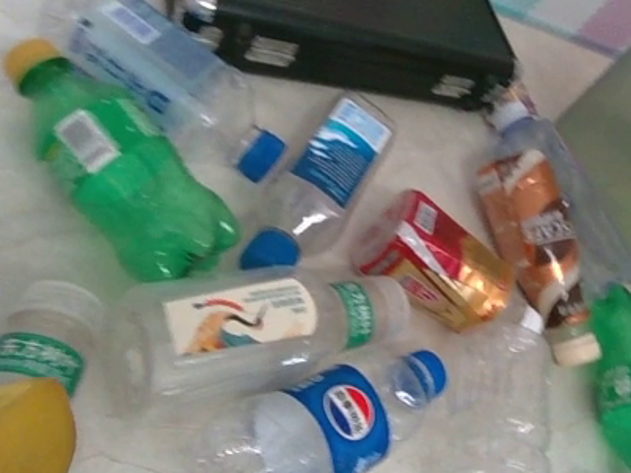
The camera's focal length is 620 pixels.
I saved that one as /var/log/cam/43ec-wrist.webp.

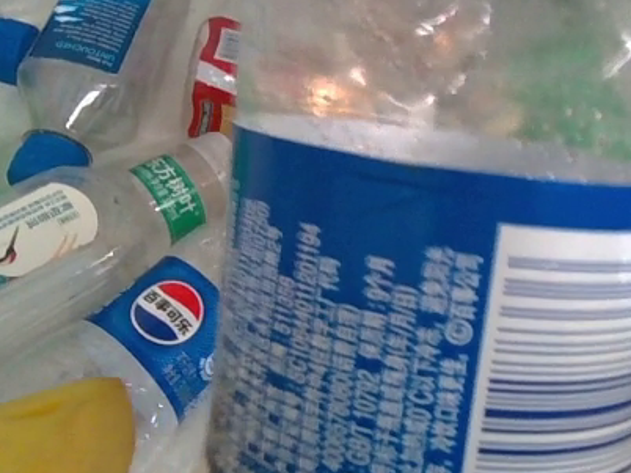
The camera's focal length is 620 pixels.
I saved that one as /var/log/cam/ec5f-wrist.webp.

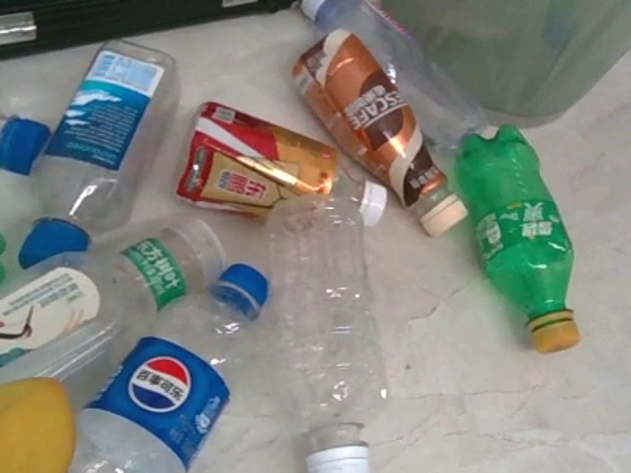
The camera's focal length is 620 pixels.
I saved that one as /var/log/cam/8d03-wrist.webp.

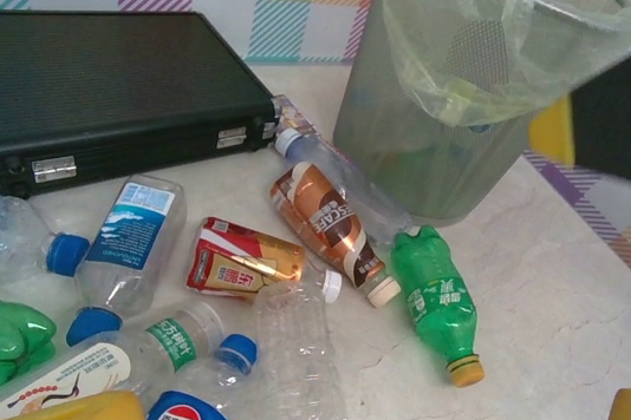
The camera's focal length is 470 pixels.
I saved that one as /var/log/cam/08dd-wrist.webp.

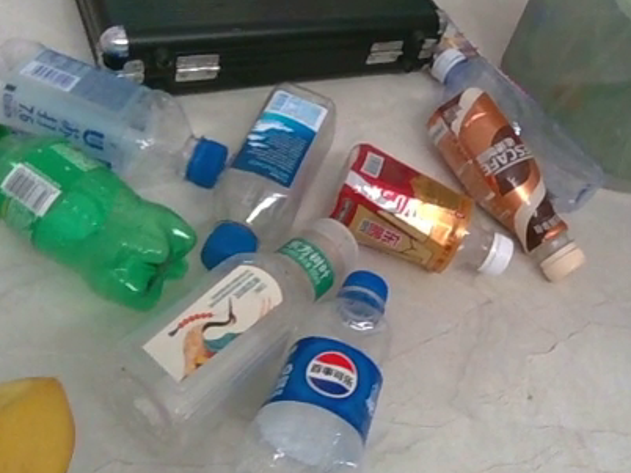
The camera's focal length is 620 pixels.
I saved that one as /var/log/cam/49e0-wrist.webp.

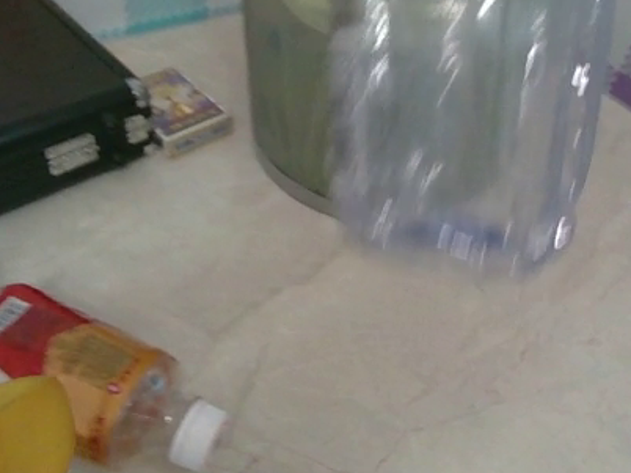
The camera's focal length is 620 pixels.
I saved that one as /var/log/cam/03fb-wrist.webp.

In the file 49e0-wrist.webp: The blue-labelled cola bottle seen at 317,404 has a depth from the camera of 30.0 centimeters.
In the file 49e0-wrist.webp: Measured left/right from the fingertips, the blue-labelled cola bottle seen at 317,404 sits 2.8 centimeters left.
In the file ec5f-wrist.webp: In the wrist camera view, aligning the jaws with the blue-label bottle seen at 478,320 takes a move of 1.0 centimeters right and 3.2 centimeters up.
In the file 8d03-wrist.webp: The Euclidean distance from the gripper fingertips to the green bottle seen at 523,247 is 32.6 centimeters.
